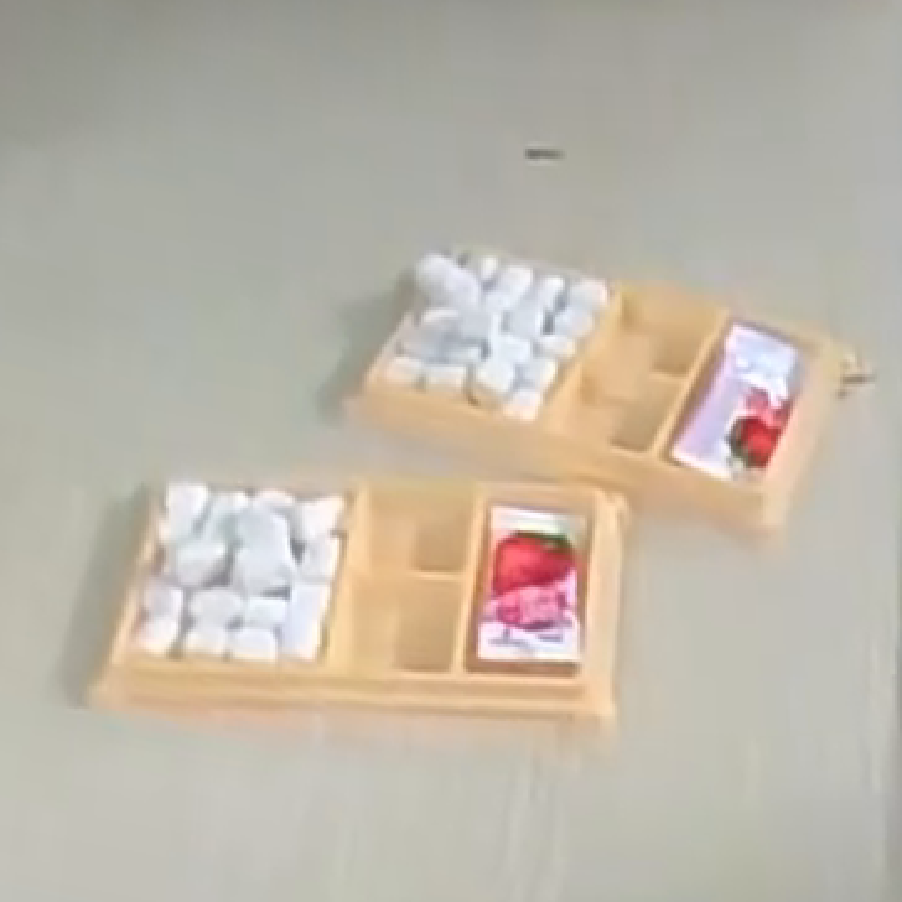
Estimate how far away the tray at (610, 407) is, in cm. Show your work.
Opposite edges: (396, 322), (817, 439)
Real size ≈ 13.1 cm
Size in the image = √((817 - 396)² + (439 - 322)²) = 437 px
Focal length ≈ 1950 px
Distance from the camera = focal length × real size / size in the image = 1950 × 13.1 / 437 = 58.5 cm
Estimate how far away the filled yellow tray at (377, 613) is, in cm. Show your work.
Opposite edges: (125, 590), (621, 603)
Real size ≈ 13.6 cm
Size in the image = √((621 - 125)² + (603 - 590)²) = 496 px
Distance from the camera = focal length × real size / size in the image = 1950 × 13.6 / 496 = 53.5 cm
